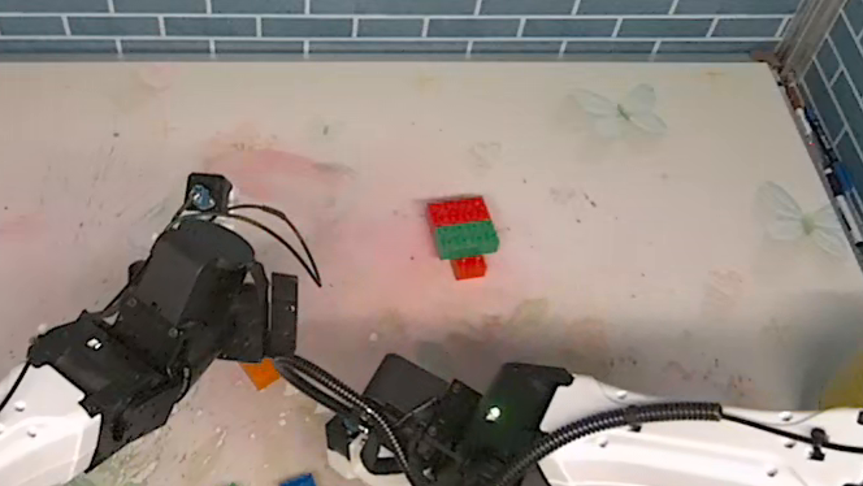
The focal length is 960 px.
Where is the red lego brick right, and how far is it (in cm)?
(462, 212), 103.9 cm
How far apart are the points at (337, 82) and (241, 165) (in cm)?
17.4
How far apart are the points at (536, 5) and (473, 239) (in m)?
0.355
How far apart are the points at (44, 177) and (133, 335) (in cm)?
51.9
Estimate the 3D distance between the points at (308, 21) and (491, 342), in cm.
47.6
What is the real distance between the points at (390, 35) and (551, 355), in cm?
47.2
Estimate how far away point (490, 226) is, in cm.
103.1
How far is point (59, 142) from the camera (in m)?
1.158
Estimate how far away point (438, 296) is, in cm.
101.8
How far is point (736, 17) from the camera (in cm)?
123.4
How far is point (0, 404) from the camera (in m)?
0.538
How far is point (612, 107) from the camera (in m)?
1.201
